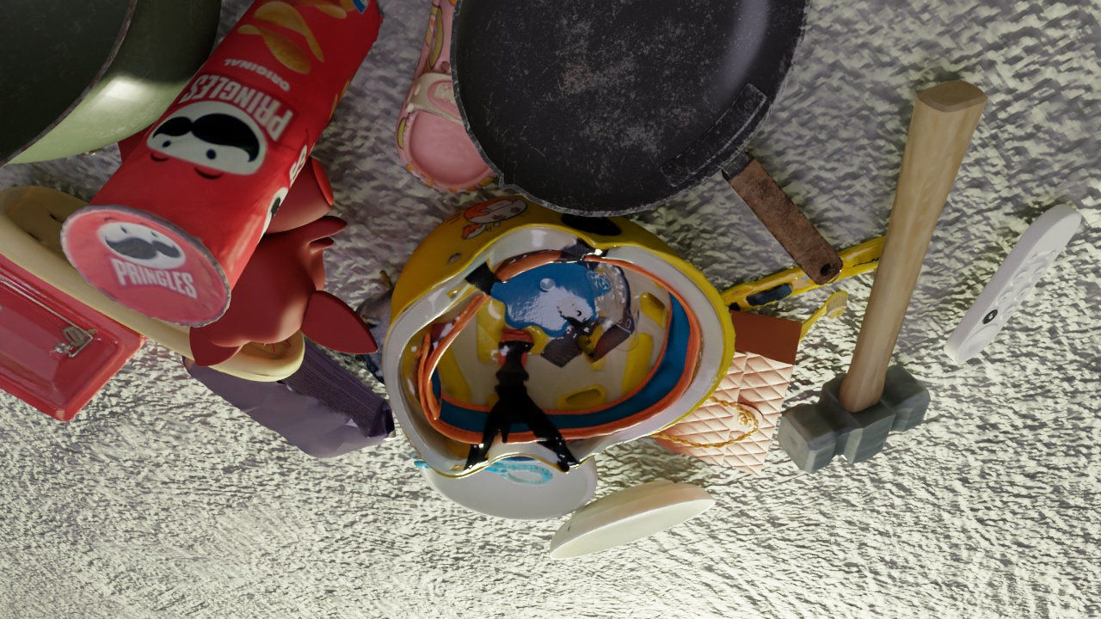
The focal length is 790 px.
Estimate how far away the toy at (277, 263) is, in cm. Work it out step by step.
Edge pixels: (311, 158), (311, 340)
Physical span parallel to the image plane: about 12.5 cm
Span in pixels = 340 - 158 = 182 px
Depth = focal length * physical span / span in pixels = 790 * 12.5 / 182 = 54.3 cm
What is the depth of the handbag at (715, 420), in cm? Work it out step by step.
Edge pixels: (755, 314), (705, 462)
Physical span parallel to the image plane: about 13.3 cm
Span in pixels = sqrt((755 - 705)^2 + (462 - 314)^2) = 156 px
Depth = focal length * physical span / span in pixels = 790 * 13.3 / 156 = 67.4 cm
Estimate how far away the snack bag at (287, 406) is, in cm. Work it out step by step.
Edge pixels: (183, 359), (393, 430)
Physical span parallel to the image plane: about 21.4 cm
Span in pixels = sqrt((393 - 183)^2 + (430 - 359)^2) = 222 px
Depth = focal length * physical span / span in pixels = 790 * 21.4 / 222 = 76.2 cm
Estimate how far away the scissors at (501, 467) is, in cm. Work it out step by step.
Edge pixels: (410, 456), (552, 474)
Physical span parallel to the image plane: about 13.1 cm
Span in pixels = sqrt((552 - 410)^2 + (474 - 456)^2) = 143 px
Depth = focal length * physical span / span in pixels = 790 * 13.1 / 143 = 72.4 cm
